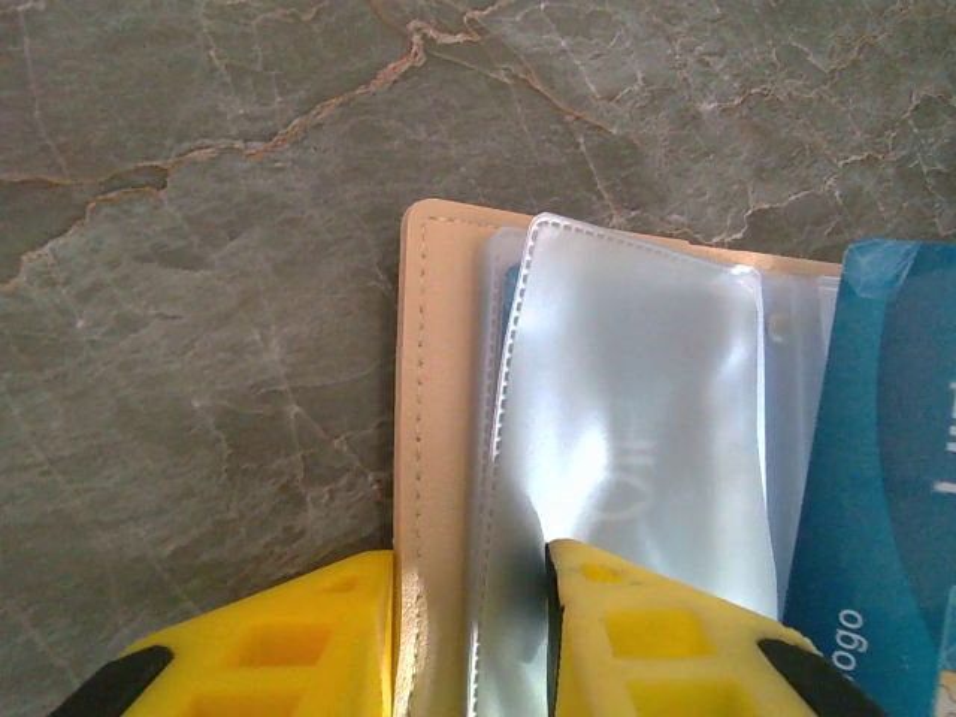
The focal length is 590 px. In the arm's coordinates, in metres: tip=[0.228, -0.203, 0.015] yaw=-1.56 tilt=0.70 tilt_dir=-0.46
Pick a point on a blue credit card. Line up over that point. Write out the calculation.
Blue credit card: pixel (874, 493)
Spot straight below the gripper: (474, 575)
Gap right in the image ≈ 0.067 m
Gap up in the image ≈ 0.011 m
Image right, in the arm's axes = (cos(yaw), sin(yaw)) = (cos(-1.56), sin(-1.56)) = (0.011, -1.000)
Image up, in the arm's axes = (-sin(yaw), cos(yaw)) = (1.000, 0.011)
Move = gap right × image right + gap up × image up = 0.067 × (0.011, -1.000) + 0.011 × (1.000, 0.011) = (0.012, -0.067) m
Goal = tip + move = (0.228, -0.203) + (0.012, -0.067) = (0.240, -0.270) m
Distance to move = √(0.012² + (-0.067)²) = 0.068 m
Lined up before moving (within 0.02 m)? 0.068 ≥ 0.02, so no
